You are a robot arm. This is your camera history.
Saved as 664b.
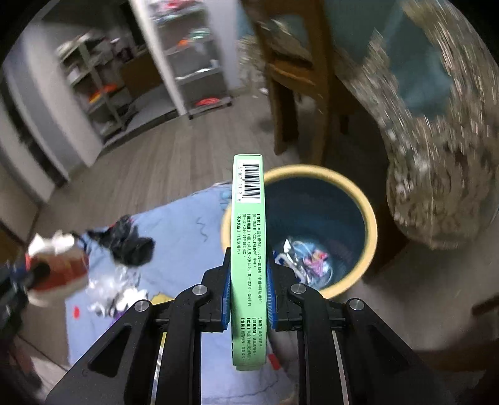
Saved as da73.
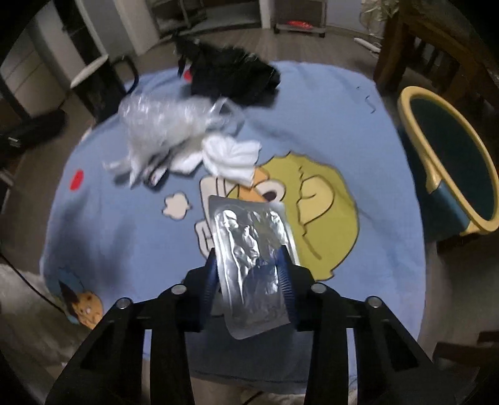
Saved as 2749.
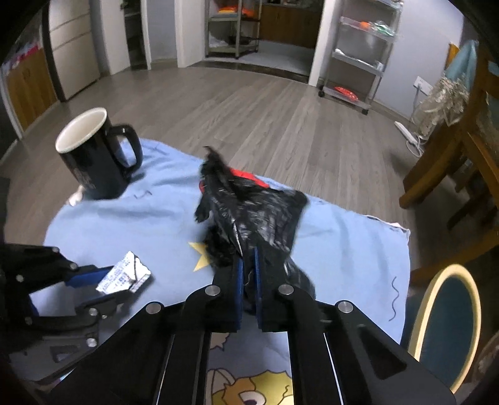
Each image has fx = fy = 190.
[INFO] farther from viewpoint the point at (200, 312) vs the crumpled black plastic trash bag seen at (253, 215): The crumpled black plastic trash bag seen at (253, 215).
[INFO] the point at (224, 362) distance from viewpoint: 0.14 metres.
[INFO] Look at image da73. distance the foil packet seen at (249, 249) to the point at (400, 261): 0.13 metres.
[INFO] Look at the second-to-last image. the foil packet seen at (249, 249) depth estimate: 0.12 metres.
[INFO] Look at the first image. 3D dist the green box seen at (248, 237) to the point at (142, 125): 2.00 metres.
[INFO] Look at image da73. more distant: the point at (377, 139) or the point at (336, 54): The point at (336, 54).
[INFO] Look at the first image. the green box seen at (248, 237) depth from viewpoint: 0.10 metres.
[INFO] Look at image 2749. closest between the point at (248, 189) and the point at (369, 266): The point at (248, 189).
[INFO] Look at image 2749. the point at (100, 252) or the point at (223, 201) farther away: The point at (100, 252).
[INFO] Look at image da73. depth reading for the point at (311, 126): 0.19 metres.
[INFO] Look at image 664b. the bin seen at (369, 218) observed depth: 0.27 metres.
